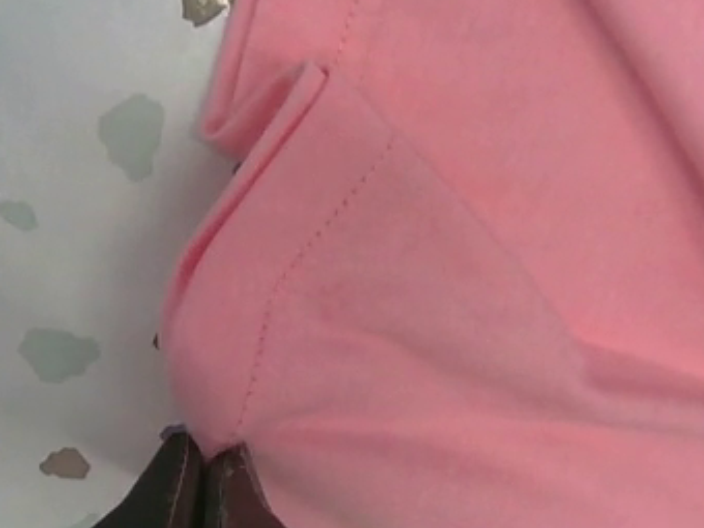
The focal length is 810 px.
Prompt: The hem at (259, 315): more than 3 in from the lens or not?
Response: Yes.

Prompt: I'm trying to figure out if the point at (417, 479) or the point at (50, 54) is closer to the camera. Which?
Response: The point at (50, 54).

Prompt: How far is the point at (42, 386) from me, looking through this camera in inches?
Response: ~6.1 in.

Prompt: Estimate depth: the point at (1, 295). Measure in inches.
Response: ~5.9 in.

